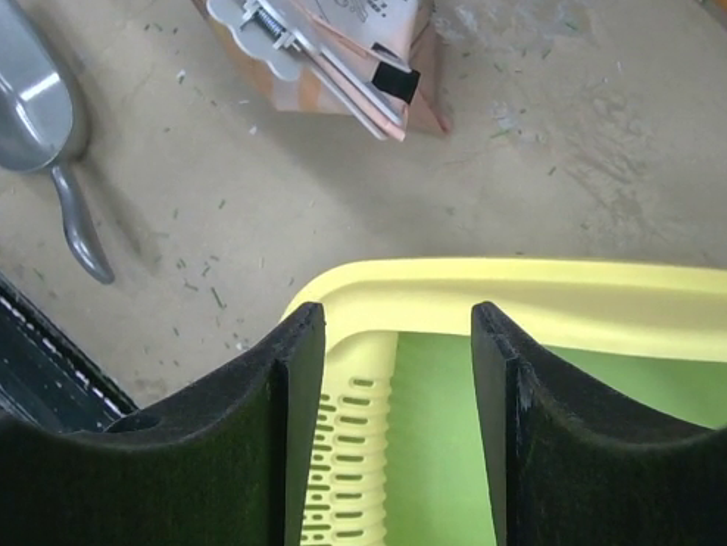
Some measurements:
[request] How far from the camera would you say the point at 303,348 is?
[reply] 11.9 centimetres
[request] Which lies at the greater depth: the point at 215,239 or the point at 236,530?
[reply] The point at 215,239
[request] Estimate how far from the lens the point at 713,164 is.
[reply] 36.7 centimetres
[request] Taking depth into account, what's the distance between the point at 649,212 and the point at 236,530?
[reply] 37.8 centimetres
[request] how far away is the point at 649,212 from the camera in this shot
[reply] 38.0 centimetres
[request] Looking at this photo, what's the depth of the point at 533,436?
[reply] 7.8 centimetres
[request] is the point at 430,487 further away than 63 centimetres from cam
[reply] No
